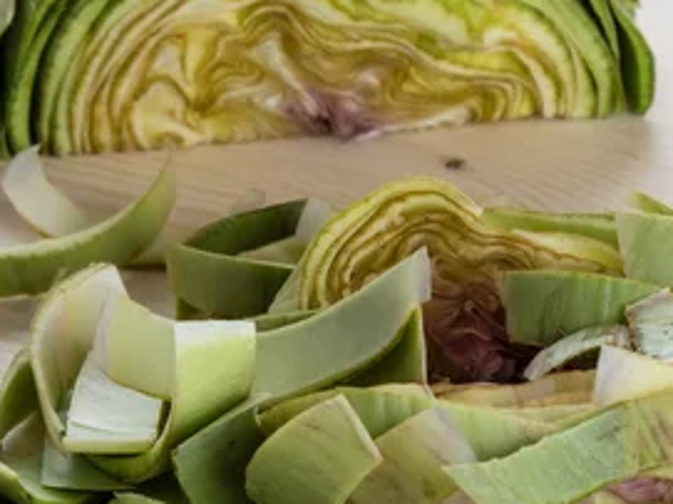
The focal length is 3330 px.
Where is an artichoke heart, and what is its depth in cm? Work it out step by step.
Position in the image: (450, 261)
Edge pixels: (311, 242), (617, 271)
Size in the image = √((617 - 311)² + (271 - 242)²) = 307 px
Actual size ≈ 5.3 cm
Distance = focal length × actual size / size in the image = 3330 × 5.3 / 307 = 57.5 cm
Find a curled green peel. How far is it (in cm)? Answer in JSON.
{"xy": [627, 445], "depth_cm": 52.8}
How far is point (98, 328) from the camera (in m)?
0.564
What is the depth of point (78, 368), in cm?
56.9
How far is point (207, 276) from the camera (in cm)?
58.5
